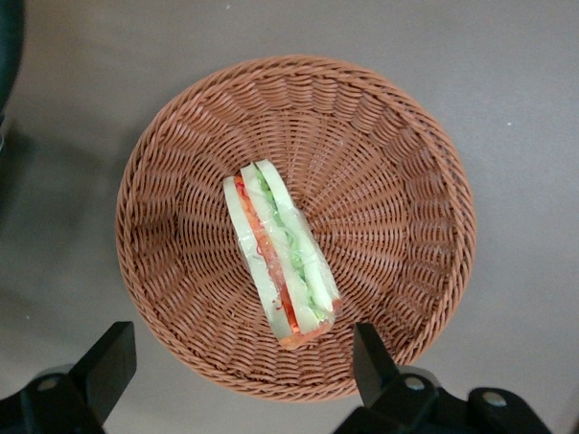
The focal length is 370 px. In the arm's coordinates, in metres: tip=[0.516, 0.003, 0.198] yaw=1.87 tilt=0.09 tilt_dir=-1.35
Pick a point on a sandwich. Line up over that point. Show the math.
Sandwich: pixel (278, 259)
Spot straight below the gripper: (269, 260)
Gap right in the picture ≈ 0.006 m
Gap up in the picture ≈ 0.000 m
Picture right, in the arm's axes = (cos(yaw), sin(yaw)) = (cos(1.87), sin(1.87)) = (-0.295, 0.956)
Picture up, in the arm's axes = (-sin(yaw), cos(yaw)) = (-0.956, -0.295)
Move = gap right × picture right + gap up × picture up = 0.006 × (-0.295, 0.956) + 0.000 × (-0.956, -0.295) = (-0.002, 0.006) m
Goal = tip + move = (0.516, 0.003) + (-0.002, 0.006) = (0.514, 0.009) m
Distance to move = √((-0.002)² + 0.006²) = 0.006 m
Lined up before moving (within 0.02 m)? 0.006 < 0.02, so yes
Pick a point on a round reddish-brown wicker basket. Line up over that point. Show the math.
Round reddish-brown wicker basket: pixel (388, 204)
Spot straight below the gripper: (269, 260)
Gap right in the picture ≈ 0.099 m
Gap up in the picture ≈ 0.028 m
Picture right, in the arm's axes = (cos(yaw), sin(yaw)) = (cos(1.87), sin(1.87)) = (-0.295, 0.956)
Picture up, in the arm's axes = (-sin(yaw), cos(yaw)) = (-0.956, -0.295)
Move = gap right × picture right + gap up × picture up = 0.099 × (-0.295, 0.956) + 0.028 × (-0.956, -0.295) = (-0.056, 0.086) m
Goal = tip + move = (0.516, 0.003) + (-0.056, 0.086) = (0.460, 0.089) m
Distance to move = √((-0.056)² + 0.086²) = 0.103 m
Lined up before moving (within 0.02 m)? 0.103 ≥ 0.02, so no
